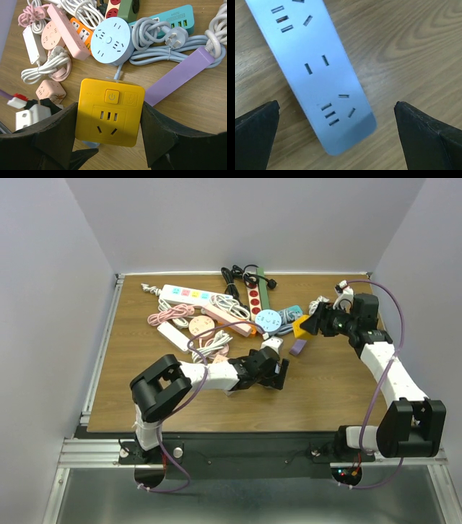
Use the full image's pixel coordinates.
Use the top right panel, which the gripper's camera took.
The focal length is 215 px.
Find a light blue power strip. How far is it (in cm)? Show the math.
Location: (311, 52)
Endpoints: (273, 53), (332, 23)
Size in the image = sqrt((332 - 273)^2 + (53 - 23)^2) = 66 px
True size ≈ 4.2 cm
Depth = focal length * true size / size in the image = 215 * 4.2 / 66 = 13.7 cm
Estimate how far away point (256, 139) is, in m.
0.11
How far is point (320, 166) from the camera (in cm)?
18.1
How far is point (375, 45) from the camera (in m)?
0.18
